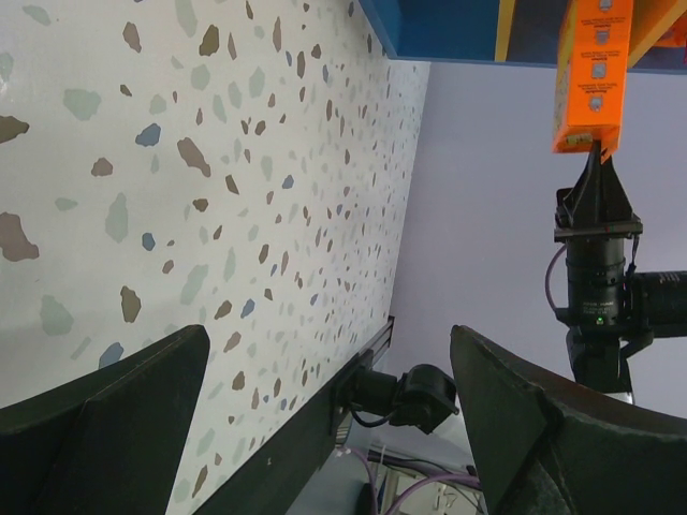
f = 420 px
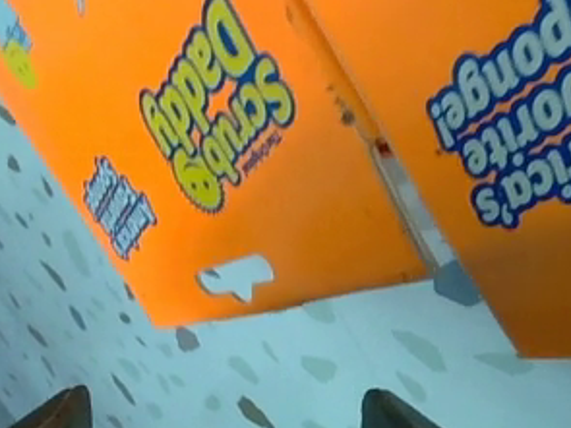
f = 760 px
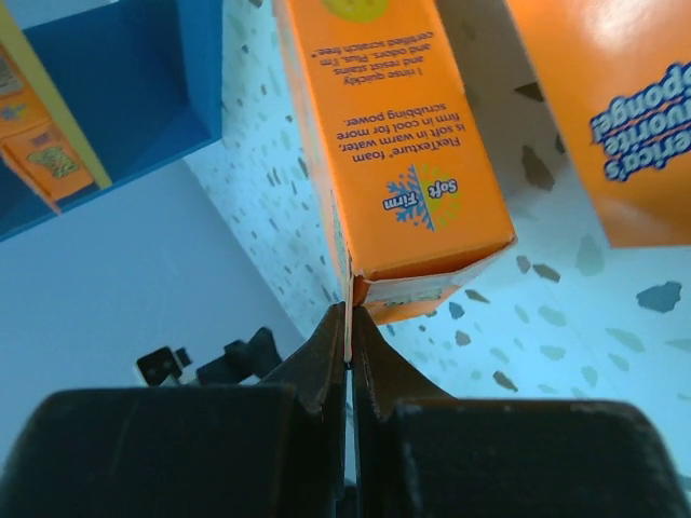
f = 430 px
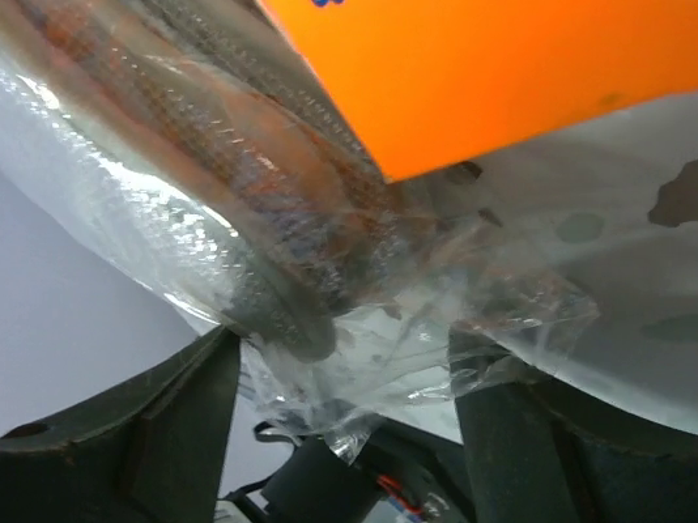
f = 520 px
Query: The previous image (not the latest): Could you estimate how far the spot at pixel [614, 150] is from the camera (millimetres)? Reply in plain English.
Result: Close to 99 millimetres.
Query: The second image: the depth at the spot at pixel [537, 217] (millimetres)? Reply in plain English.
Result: It's roughly 84 millimetres from the lens.
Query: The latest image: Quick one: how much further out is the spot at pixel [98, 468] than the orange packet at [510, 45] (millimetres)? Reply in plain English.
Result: 25 millimetres.
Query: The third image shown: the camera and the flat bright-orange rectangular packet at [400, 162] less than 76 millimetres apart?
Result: no
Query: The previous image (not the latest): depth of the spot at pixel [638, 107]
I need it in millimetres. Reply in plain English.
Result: Around 90 millimetres.
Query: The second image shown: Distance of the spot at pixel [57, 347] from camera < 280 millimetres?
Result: no
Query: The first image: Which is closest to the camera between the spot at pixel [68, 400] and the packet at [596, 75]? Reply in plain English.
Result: The spot at pixel [68, 400] is closer.
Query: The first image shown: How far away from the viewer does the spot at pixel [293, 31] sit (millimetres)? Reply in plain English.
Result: Close to 293 millimetres.
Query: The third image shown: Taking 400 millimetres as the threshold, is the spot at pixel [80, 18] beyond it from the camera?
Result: yes
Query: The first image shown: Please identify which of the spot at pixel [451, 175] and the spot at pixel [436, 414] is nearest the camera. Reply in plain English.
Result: The spot at pixel [436, 414], it seems.
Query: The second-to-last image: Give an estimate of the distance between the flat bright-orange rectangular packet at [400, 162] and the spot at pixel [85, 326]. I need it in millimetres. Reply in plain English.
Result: ~748 millimetres
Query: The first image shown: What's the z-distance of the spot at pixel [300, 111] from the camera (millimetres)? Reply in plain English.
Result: I'd estimate 327 millimetres.
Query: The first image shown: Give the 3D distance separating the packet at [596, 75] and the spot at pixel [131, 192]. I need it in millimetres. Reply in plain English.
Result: It comes to 365 millimetres.
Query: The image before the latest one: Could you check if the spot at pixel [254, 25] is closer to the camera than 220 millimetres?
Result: no
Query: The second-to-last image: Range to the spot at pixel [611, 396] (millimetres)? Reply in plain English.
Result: Its depth is about 206 millimetres.
